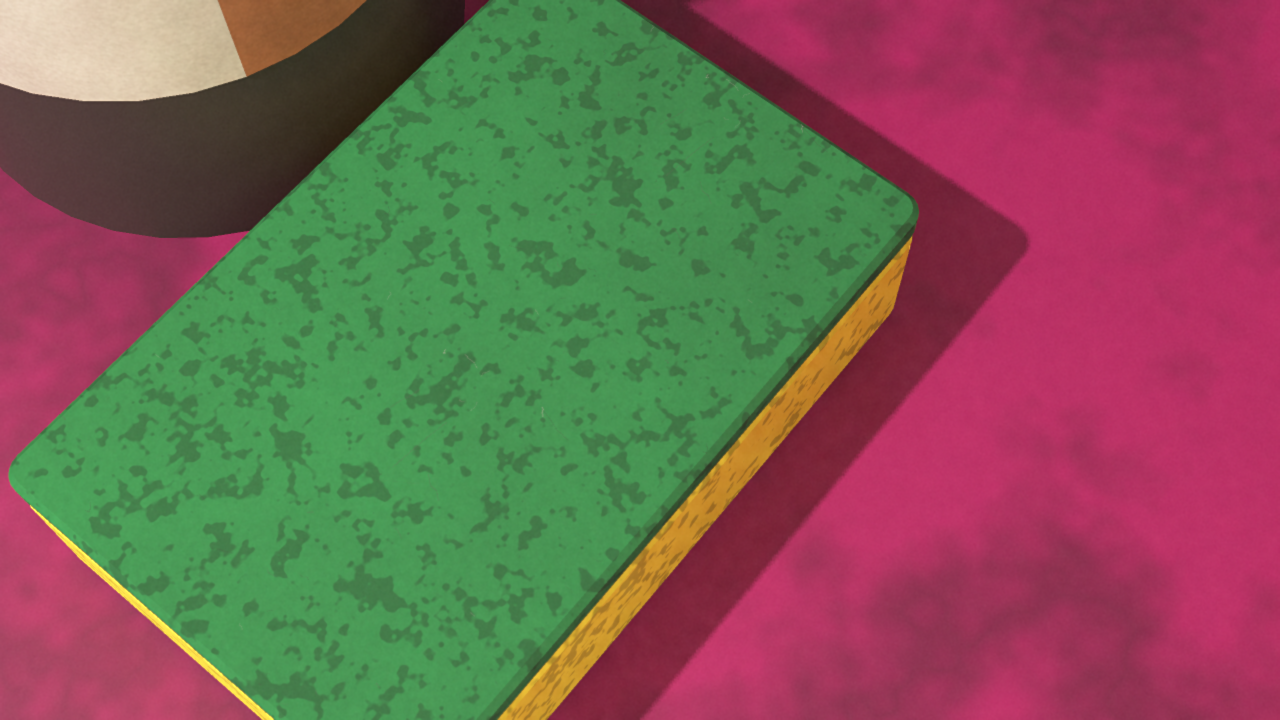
Input: What depth does the camera see the point at (971, 362) at? Use metres. Use a full sentence.
Output: The point at (971, 362) lies at roughly 0.270 m from the camera.
Input: The point at (1101, 426) vs the point at (222, 482): is the first one farther from the camera?
Output: yes
Input: Depth estimate for the point at (189, 524), please. Use metres. Use a full sentence.
Output: From where the picture was taken, the point at (189, 524) is about 0.227 m away.
Input: What's the camera's distance to the point at (200, 671)? Use metres. Use a full sentence.
Output: The point at (200, 671) is at a depth of 0.251 m.
Input: If I'm looking through this camera, how far away is the point at (1238, 699)? Use metres. Use a full sentence.
Output: Looking through the camera, the point at (1238, 699) is about 0.248 m away.
Input: Please report the distance between the lens and the point at (228, 695). Use metres. Use a full sentence.
Output: In this image, the depth of the point at (228, 695) is roughly 0.249 m.
